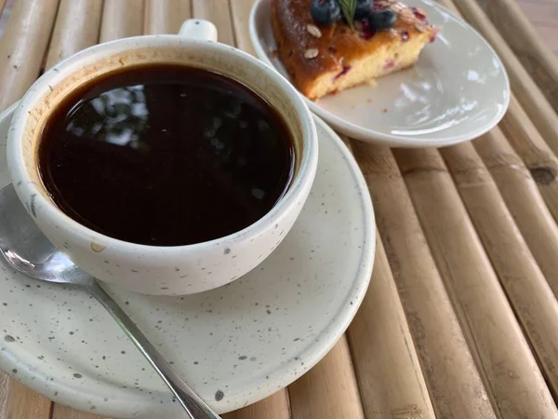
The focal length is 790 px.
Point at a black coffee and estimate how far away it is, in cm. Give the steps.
Pixel: (166, 155)
Edge pixels: (39, 154), (292, 157)
Size in pixels = sqrt((292 - 39)^2 + (157 - 154)^2) = 253 px
Actual size: about 9.1 cm
Distance = focal length * actual size / size in pixels = 790 * 9.1 / 253 = 28.4 cm
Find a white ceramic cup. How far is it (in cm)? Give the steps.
Pixel: (152, 257)
Edge pixels: (7, 145), (309, 187)
Size in pixels = sqrt((309 - 7)^2 + (187 - 145)^2) = 305 px
Actual size: about 10.0 cm
Distance = focal length * actual size / size in pixels = 790 * 10.0 / 305 = 25.9 cm
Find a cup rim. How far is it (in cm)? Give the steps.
Pixel: (130, 247)
Edge pixels: (7, 143), (317, 146)
Size in pixels = sqrt((317 - 7)^2 + (146 - 143)^2) = 310 px
Actual size: about 10.2 cm
Distance = focal length * actual size / size in pixels = 790 * 10.2 / 310 = 26.0 cm
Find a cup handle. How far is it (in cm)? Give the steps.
Pixel: (198, 30)
Edge pixels: (180, 27), (216, 33)
Size in pixels = sqrt((216 - 180)^2 + (33 - 27)^2) = 36 px
Actual size: about 1.5 cm
Distance = focal length * actual size / size in pixels = 790 * 1.5 / 36 = 32.9 cm
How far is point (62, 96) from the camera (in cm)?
28.3
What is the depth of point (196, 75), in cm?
30.7
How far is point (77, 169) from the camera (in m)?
0.274
